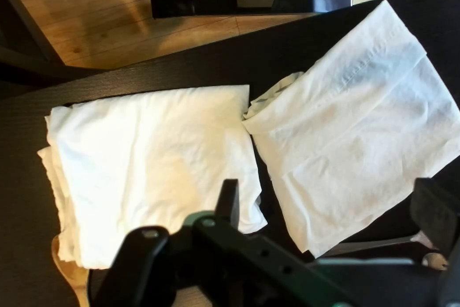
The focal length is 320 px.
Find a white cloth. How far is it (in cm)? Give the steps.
Location: (355, 125)
Edge pixels: (275, 190), (434, 69)
Size in the image = √((434 − 275)² + (190 − 69)²) = 200 px
Real size ≈ 25.9 cm
Distance from the camera = focal length × real size / size in the image = 320 × 25.9 / 200 = 41.4 cm
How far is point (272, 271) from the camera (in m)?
0.085
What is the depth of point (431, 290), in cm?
8.3
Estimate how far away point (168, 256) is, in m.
0.108
